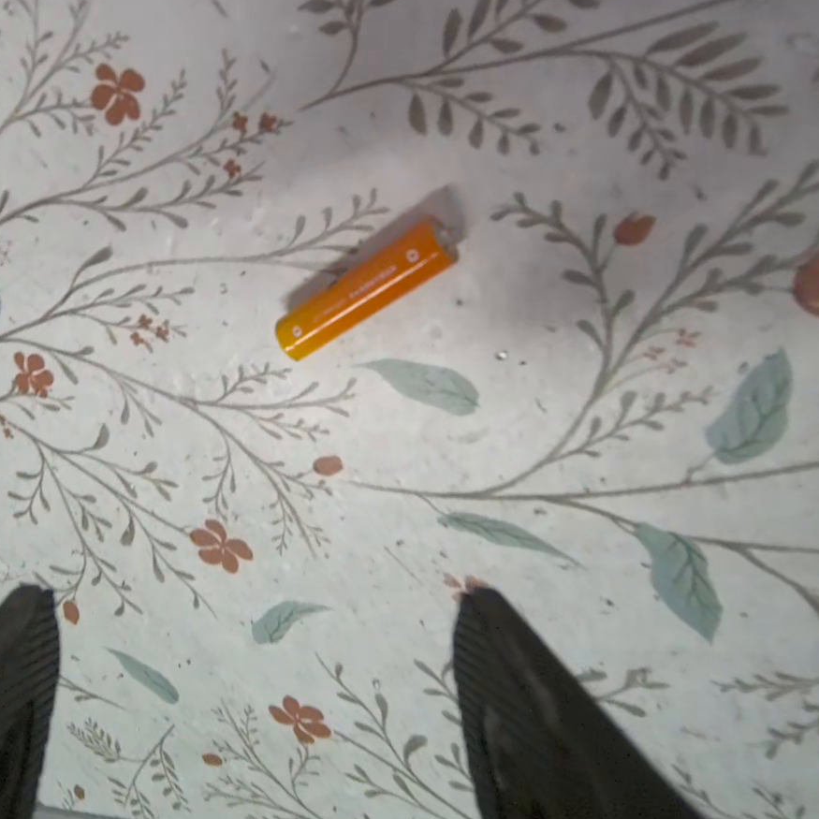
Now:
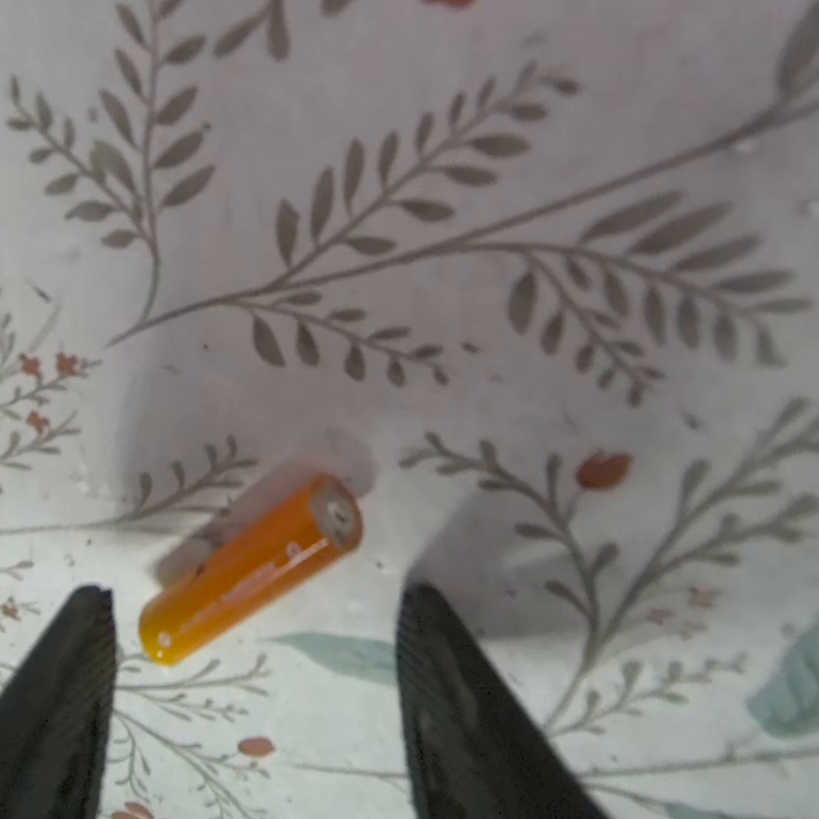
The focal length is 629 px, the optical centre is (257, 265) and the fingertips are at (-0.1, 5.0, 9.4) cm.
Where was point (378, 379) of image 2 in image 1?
[490, 148]
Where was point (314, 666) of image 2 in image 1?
[391, 390]
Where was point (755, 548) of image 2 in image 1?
[729, 298]
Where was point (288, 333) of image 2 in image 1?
[434, 108]
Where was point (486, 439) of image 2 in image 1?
[556, 200]
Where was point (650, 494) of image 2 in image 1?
[663, 250]
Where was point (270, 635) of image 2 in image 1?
[363, 360]
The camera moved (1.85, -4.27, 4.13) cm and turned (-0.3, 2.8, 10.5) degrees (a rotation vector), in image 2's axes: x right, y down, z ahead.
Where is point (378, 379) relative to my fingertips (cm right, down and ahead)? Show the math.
In image 1: (490, 148)
Lens distortion: small
Corrected for the turn = (490, 148) rotated by (0.3, -2.8, -10.5) degrees = (431, 109)
Disparity in y = 109 - 379 = -270 px
Pixels from centre = 109 - 265 = -156 px
Depth = (focal length · move down - pixels from centre · move ahead) / disparity = (629 · (-4.27) - (-156) · 4.13) / (-270) = (-2685.83 - (-644.28)) / (-270) = -2041.55 / (-270) = 7.6 cm
Right of the camera = (x - centre x) · depth / focal length = (378 - 257) · 7.6 / 629 = 1.5 cm
Down from the camera = (y - centre y) · depth / focal length = (379 - 265) · 7.6 / 629 = 1.4 cm
From the fingertips = (right, down, depth) - fingertips = (1.5, 1.4, 7.6) - (-0.1, 5.0, 9.4) = (1.6, -3.6, -1.8) cm
Between the fingers? no
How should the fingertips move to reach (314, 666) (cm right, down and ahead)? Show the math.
In image 1: (391, 390)
Lens distortion: small
Corrected for the turn = (391, 390) rotated by (0.3, -2.8, -10.5) degrees = (379, 362)
Disparity in y = 362 - 666 = -304 px
Pixels from centre = 362 - 265 = 97 px
Depth = (focal length · move down - pixels from centre · move ahead) / disparity = (629 · (-4.27) - 97 · 4.13) / (-304) = (-2685.83 - 400.61) / (-304) = -3086.44 / (-304) = 10.2 cm
Right of the camera ≈ 0.9 cm
Down from the camera ≈ 6.1 cm
From the fingertips = (right, down, depth) - fingertips = (0.9, 6.1, 10.2) - (-0.1, 5.0, 9.4) = (1.0, 1.1, 0.8) cm
Between the fingers? maybe
